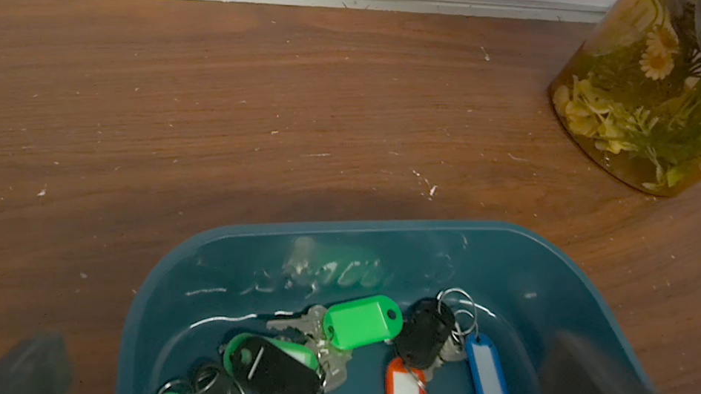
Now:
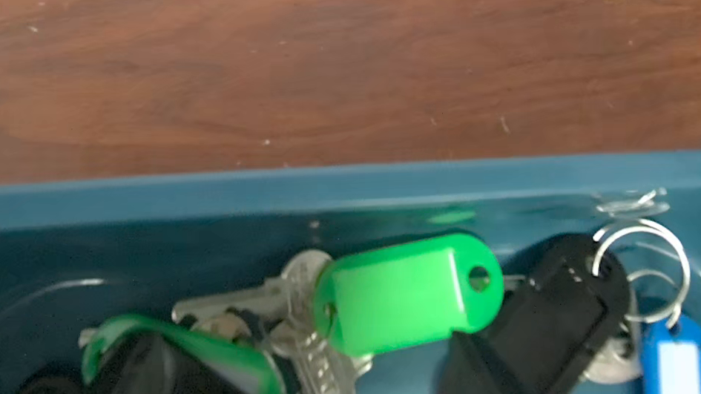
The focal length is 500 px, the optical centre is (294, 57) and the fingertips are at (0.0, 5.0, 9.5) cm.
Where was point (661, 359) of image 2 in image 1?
[474, 350]
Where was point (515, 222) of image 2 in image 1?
[401, 284]
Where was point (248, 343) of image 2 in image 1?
[299, 344]
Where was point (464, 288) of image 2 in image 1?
[385, 317]
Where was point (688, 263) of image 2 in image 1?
[474, 303]
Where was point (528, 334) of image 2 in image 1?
[415, 333]
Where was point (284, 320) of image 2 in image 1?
[311, 336]
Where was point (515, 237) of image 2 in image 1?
[403, 297]
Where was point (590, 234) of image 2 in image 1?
[435, 297]
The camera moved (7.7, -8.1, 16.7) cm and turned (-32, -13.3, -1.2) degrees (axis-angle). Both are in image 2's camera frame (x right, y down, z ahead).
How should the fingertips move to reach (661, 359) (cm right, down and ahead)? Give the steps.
Match in image 1: (474, 350)
Lens distortion: small
With the camera's turn undone = (474, 350) rotated by (32, 13.3, 1.2) degrees = (578, 59)
Disparity in y = 59 - 359 = -300 px
Pixels from centre = 59 - 57 = 2 px
Depth = (focal length × move down - pixels from centre × move ahead) / disparity = (500 × (-8.1) - 2 × 16.7) / (-300) = (-4050 - 33.4) / (-300) = -4083.4 / (-300) = 13.6 cm
Right of the camera ≈ 10.0 cm
Down from the camera ≈ 7.6 cm
Offset = (right, down, depth) - fingertips = (10.0, 7.6, 13.6) - (0.0, 5.0, 9.5) = (10.0, 2.6, 4.1) cm
Between the fingers? no
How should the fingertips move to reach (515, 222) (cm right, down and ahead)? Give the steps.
Match in image 1: (401, 284)
Lens distortion: small, but non-square pixels can throw off triangulation
Depth ≈ 12.9 cm
Right of the camera ≈ 5.7 cm
Down from the camera ≈ 4.0 cm
Offset = (right, down, depth) - fingertips = (5.7, 4.0, 12.9) - (0.0, 5.0, 9.5) = (5.7, -1.0, 3.4) cm
Between the fingers? no
